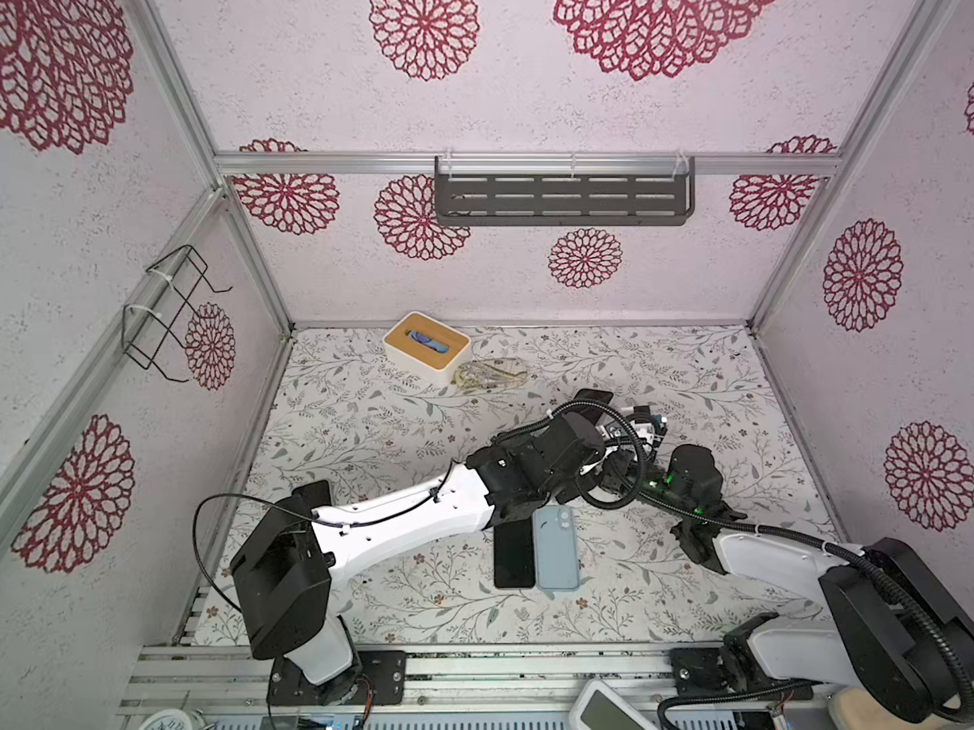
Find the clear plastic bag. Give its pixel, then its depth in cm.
(479, 376), 110.0 cm
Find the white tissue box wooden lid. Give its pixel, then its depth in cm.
(431, 351), 110.6 cm
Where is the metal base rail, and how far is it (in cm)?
(201, 687), 76.1 cm
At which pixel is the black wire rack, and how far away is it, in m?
(144, 329), 0.740 m
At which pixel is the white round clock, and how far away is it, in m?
(173, 718), 0.694 m
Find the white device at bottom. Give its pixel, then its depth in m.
(597, 707), 0.698 m
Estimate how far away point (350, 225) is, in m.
1.06
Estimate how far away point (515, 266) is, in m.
1.16
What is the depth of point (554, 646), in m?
0.79
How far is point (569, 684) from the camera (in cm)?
77.2
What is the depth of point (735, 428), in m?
1.05
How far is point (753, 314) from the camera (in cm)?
126.0
